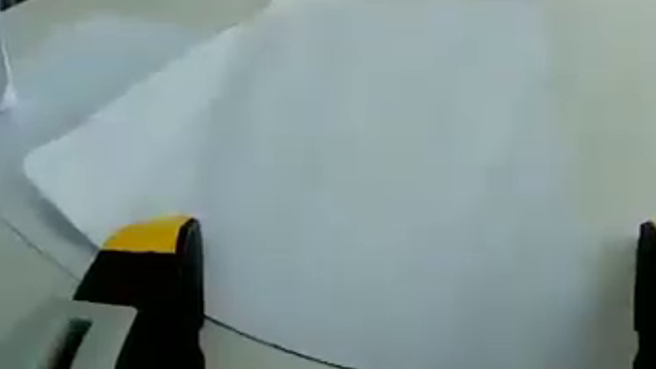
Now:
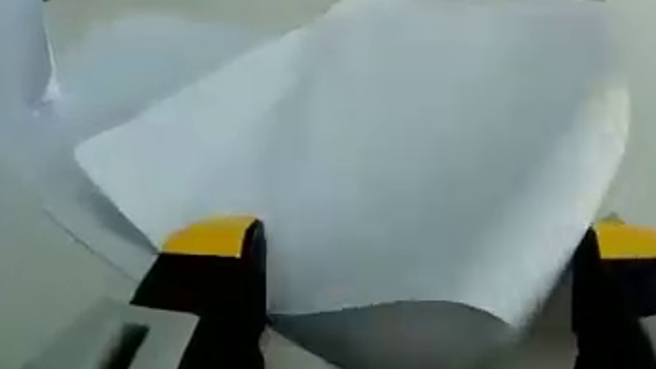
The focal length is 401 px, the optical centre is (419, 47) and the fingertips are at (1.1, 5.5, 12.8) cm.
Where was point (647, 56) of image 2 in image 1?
[605, 39]
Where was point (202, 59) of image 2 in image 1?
[153, 59]
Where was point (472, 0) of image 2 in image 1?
out of view
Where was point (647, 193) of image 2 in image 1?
[606, 176]
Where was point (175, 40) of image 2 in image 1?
[134, 42]
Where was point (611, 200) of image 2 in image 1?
[561, 186]
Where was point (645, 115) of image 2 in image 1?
[602, 100]
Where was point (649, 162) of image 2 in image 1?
[608, 147]
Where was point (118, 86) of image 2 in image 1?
[78, 91]
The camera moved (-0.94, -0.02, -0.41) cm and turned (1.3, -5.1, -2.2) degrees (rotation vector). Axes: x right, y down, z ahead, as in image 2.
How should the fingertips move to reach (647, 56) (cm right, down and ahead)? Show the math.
Same point in image 1: (605, 39)
Lens distortion: too large to triangulate
Depth by eye ≈ 25.7 cm
Right of the camera ≈ 16.5 cm
Down from the camera ≈ 0.6 cm
Offset = (right, down, depth) - fingertips = (16.5, 0.6, 25.7) - (1.1, 5.5, 12.8) = (15.4, -4.9, 12.9) cm
Between the fingers? no
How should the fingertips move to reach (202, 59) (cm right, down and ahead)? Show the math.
Same point in image 1: (153, 59)
Lens distortion: too large to triangulate
Depth by eye ≈ 24.3 cm
Right of the camera ≈ -14.7 cm
Down from the camera ≈ 0.9 cm
Offset = (right, down, depth) - fingertips = (-14.7, 0.9, 24.3) - (1.1, 5.5, 12.8) = (-15.8, -4.6, 11.5) cm
Between the fingers? no
